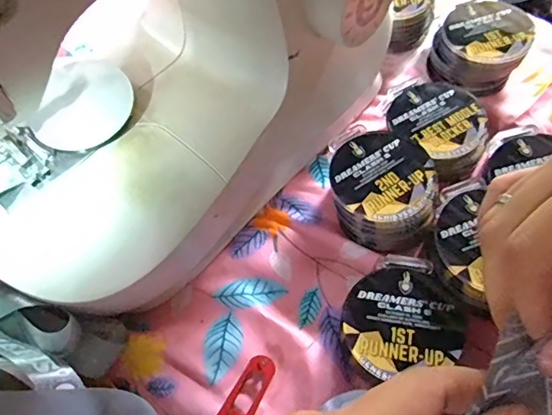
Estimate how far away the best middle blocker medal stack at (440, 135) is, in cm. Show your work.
Edges: (401, 90), (474, 168)
Real size: about 8.7 cm
Size in the image = sqrt((474 - 401)^2 + (168 - 90)^2) = 107 px
Focal length: about 490 px
Distance = focal length * real size / size in the image = 490 * 8.7 / 107 = 39.8 cm
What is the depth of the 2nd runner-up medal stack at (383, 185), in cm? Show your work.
Edges: (383, 130), (383, 253)
Real size: about 9.3 cm
Size in the image = 253 - 130 = 123 px
Distance = focal length * real size / size in the image = 490 * 9.3 / 123 = 37.0 cm
